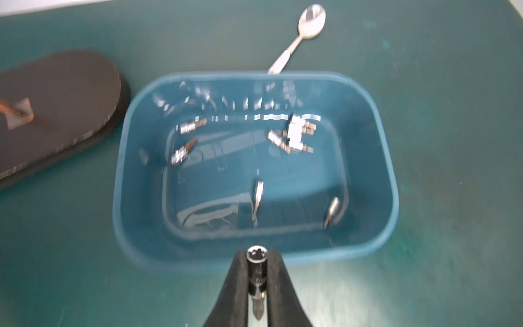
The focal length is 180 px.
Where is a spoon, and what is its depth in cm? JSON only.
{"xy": [310, 20], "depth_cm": 26.7}
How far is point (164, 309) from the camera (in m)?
0.183
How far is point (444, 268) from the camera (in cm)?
21.0
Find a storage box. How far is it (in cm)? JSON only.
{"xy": [371, 148], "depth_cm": 18.2}
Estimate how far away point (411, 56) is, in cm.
28.1
